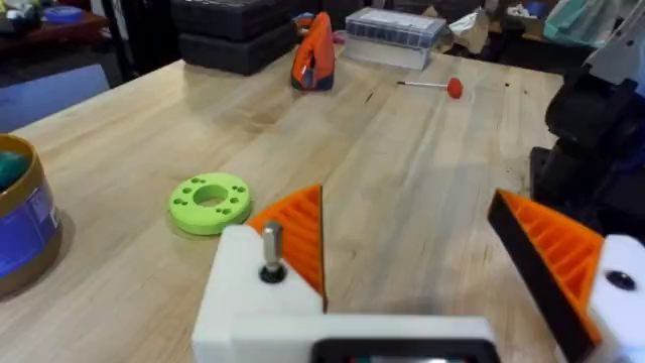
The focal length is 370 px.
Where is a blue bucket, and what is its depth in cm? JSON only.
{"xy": [20, 227], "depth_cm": 29.7}
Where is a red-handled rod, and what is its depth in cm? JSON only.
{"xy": [449, 87], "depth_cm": 70.4}
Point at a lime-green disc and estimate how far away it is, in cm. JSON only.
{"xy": [210, 203], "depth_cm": 42.2}
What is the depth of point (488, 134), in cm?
58.9
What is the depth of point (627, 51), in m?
0.340
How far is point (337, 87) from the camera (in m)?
0.712
